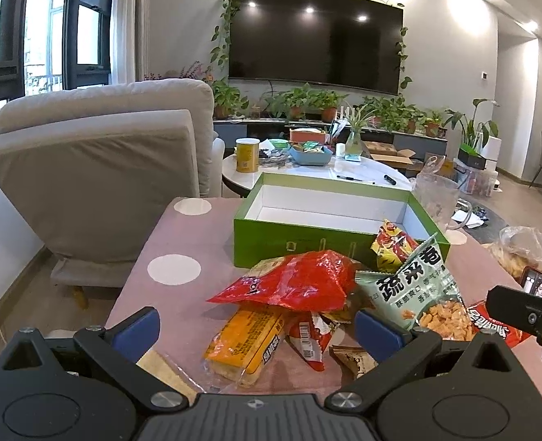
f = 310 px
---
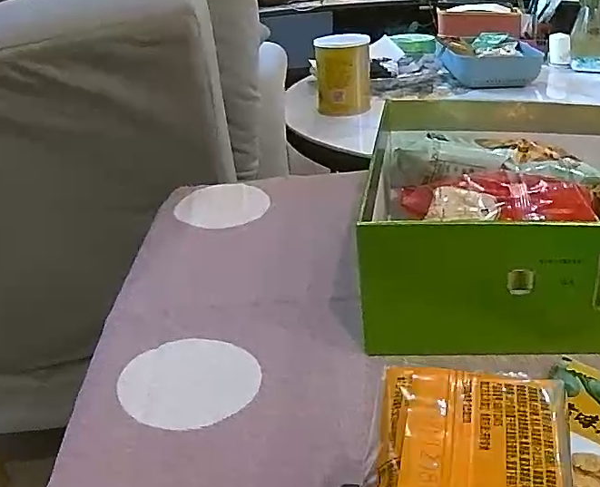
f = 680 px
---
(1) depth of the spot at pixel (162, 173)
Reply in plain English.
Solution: The camera is 643 mm from the spot at pixel (162, 173).
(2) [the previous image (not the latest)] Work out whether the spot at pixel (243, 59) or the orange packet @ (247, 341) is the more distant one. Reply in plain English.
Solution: My answer is the spot at pixel (243, 59).
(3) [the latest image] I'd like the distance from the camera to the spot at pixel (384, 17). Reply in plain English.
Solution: Close to 2422 mm.
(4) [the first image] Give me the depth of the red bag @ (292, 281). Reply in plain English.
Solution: The camera is 271 mm from the red bag @ (292, 281).
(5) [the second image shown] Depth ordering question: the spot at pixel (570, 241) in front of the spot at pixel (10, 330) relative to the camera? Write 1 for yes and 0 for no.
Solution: 1
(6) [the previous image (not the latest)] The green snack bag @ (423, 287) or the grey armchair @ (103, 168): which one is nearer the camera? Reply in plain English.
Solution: The green snack bag sits closer.
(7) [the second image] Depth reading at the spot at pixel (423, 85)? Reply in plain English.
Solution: About 1156 mm.
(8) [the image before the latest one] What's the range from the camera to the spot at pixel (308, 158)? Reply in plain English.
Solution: Around 1241 mm.
